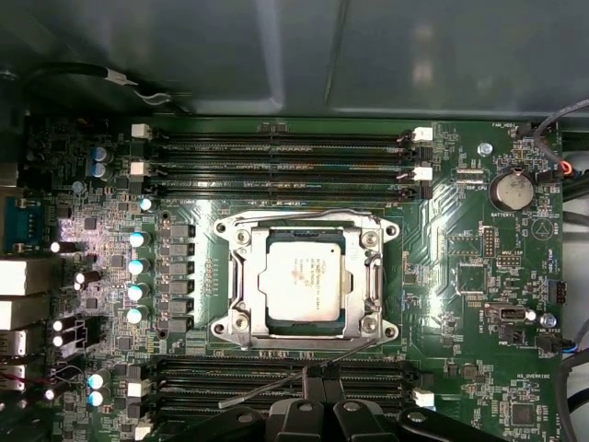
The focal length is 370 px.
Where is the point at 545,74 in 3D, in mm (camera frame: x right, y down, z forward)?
(106, -64, 152)

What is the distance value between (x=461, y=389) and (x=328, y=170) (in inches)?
5.56

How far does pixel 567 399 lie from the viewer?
0.19m

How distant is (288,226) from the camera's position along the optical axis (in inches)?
7.80

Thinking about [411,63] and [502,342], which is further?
[502,342]

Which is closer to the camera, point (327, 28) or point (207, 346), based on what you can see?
point (327, 28)

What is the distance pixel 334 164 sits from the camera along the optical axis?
0.664 ft

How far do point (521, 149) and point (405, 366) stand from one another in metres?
0.14

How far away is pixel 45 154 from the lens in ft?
0.68

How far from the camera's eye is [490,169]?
7.97 inches

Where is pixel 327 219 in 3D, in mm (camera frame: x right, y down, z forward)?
(19, -4, 201)

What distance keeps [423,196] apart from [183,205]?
0.424ft

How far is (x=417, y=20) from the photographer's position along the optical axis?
11.6 cm

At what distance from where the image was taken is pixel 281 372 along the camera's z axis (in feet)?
0.65

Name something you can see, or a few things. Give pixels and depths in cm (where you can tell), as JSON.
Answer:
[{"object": "thin wire locking lever", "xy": [253, 393]}, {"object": "cpu cover", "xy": [304, 219], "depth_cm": 20.2}]

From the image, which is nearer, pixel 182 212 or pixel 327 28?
pixel 327 28

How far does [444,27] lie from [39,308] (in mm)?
230

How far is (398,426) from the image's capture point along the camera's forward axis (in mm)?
97
